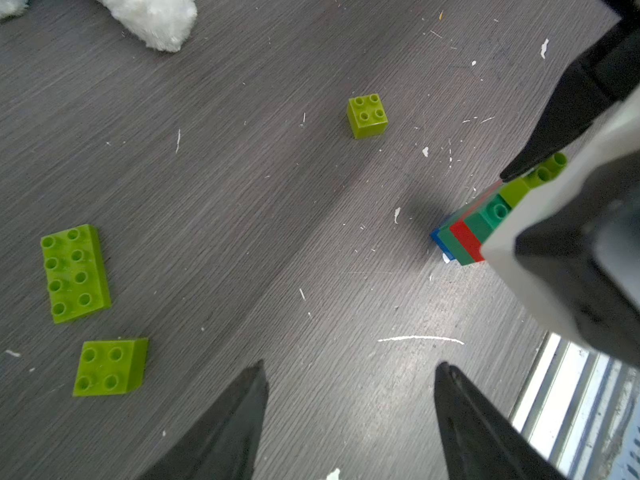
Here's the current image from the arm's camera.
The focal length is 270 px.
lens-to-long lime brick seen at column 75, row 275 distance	21.5 cm
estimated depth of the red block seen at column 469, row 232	17.3 cm
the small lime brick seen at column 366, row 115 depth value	24.7 cm
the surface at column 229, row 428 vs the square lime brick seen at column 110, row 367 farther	The square lime brick seen at column 110, row 367
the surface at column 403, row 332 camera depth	22.9 cm
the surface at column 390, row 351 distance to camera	22.5 cm
